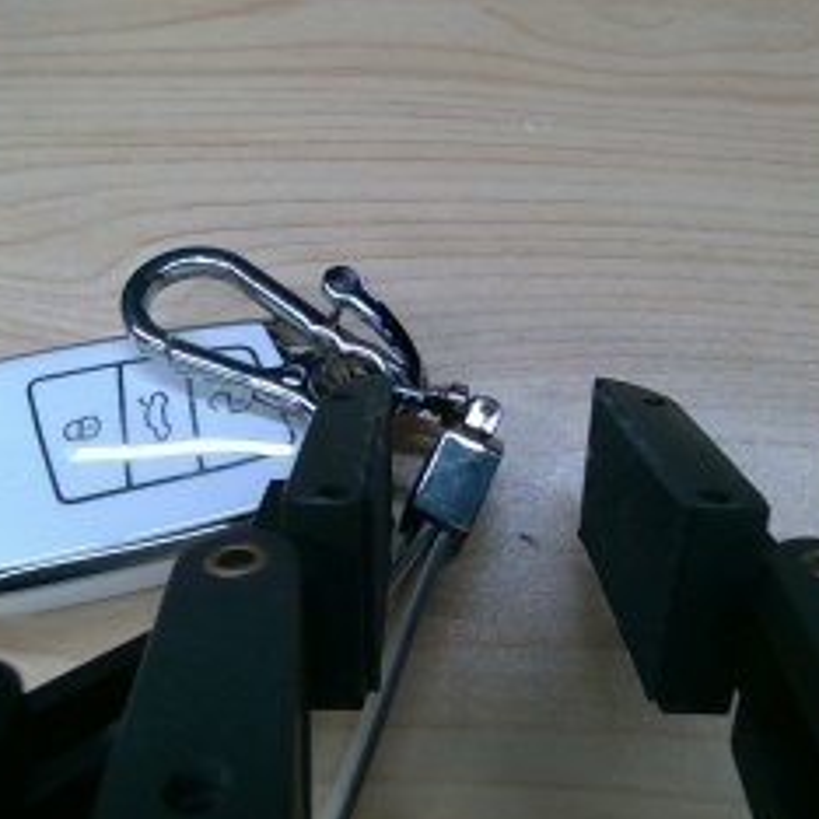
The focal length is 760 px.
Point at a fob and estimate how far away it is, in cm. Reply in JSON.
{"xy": [103, 456], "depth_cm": 10.8}
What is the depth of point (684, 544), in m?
0.071
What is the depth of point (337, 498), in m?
0.070
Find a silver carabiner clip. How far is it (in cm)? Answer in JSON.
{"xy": [330, 355], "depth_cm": 11.0}
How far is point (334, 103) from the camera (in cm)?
15.8
